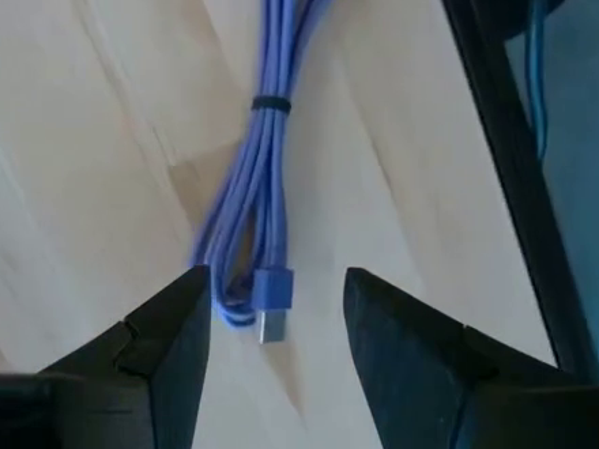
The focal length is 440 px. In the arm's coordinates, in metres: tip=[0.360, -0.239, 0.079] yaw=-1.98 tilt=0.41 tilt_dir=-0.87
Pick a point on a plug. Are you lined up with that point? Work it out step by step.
Plug: at (274, 297)
Spot straight below the gripper: (237, 272)
Offset right in the picture ≈ 0.013 m
Offset up in the picture ≈ -0.009 m
Picture right, in the arm's axes = (cos(yaw), sin(yaw)) = (cos(-1.98), sin(-1.98)) = (-0.398, -0.917)
Picture up, in the arm's axes = (-sin(yaw), cos(yaw)) = (0.917, -0.398)
Move = offset right × picture right + offset up × picture up = 0.013 × (-0.398, -0.917) + (-0.009) × (0.917, -0.398) = (-0.013, -0.008) m
Goal = tip + move = (0.360, -0.239) + (-0.013, -0.008) = (0.347, -0.247) m
Distance to move = √((-0.013)² + (-0.008)²) = 0.015 m
Lined up (within 0.02 m)? 0.015 < 0.02, so yes
